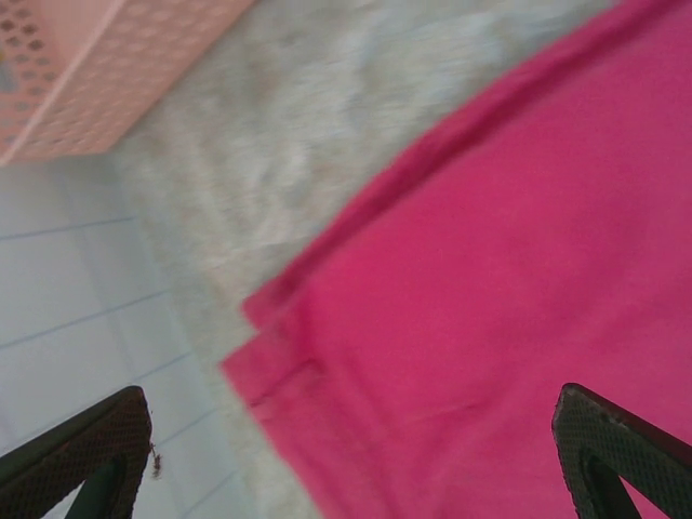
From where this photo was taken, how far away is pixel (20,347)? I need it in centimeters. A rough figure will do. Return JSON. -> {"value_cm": 33}
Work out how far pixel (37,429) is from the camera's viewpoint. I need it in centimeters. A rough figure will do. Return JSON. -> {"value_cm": 33}
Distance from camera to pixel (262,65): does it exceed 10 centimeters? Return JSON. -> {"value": true}
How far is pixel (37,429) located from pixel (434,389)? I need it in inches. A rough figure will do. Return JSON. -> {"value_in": 12}
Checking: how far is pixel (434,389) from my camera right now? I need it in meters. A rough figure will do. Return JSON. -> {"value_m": 0.25}
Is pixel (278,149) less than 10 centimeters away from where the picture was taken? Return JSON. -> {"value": false}
